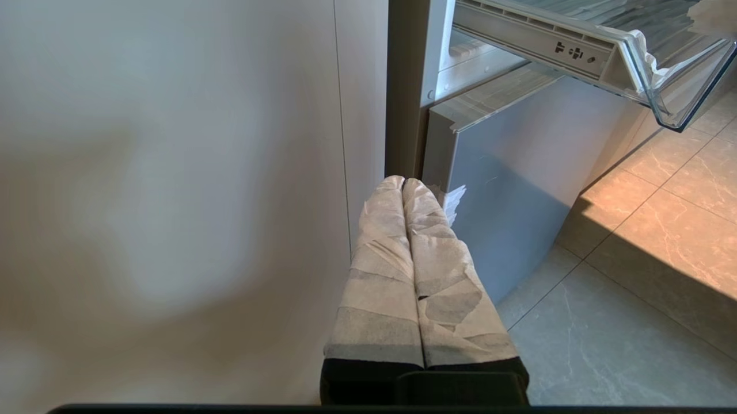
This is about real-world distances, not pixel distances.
Query: How far do you reckon point <66, 145> is from point <299, 280>? Reply in plain English.
Result: I get 0.315 m.
Query: Where along the depth axis is point <299, 280>, counting from the camera? Reply in plain English.
Result: It's 0.504 m away.
Query: the depth at point <44, 192>? Reply in plain English.
Result: The depth is 0.243 m.
Query: Point <43, 167> — depth? Reply in plain English.
Result: Its depth is about 0.236 m.
Query: In the actual world, point <675, 340> is how far from point <72, 156>? Reply in plain English.
Result: It comes to 1.406 m.
